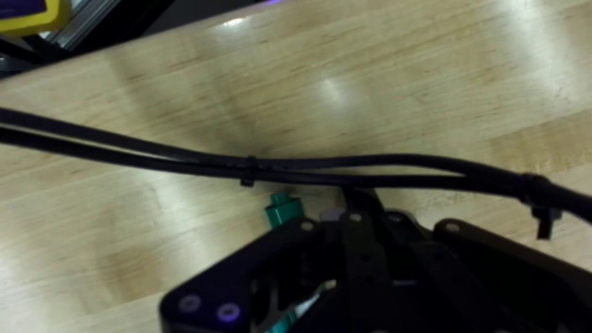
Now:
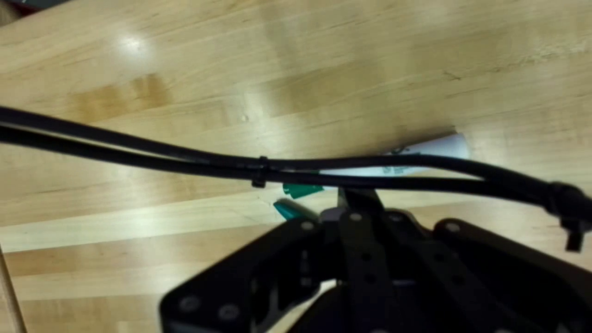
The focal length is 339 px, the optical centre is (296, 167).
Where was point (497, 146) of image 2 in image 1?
hidden
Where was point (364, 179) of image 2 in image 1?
moved
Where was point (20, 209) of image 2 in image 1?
out of view
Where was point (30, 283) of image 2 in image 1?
out of view
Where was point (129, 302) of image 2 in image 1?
out of view
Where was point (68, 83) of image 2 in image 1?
out of view
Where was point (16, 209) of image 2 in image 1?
out of view
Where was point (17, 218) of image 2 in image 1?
out of view
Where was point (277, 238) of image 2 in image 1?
on the gripper
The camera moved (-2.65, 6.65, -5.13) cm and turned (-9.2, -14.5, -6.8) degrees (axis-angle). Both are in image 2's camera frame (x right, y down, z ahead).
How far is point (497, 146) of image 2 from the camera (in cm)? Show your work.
In image 1: hidden, so can't triangulate
Depth ≈ 21.3 cm
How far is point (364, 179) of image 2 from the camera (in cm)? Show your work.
In image 1: it moved, so can't triangulate
Depth ≈ 14.9 cm
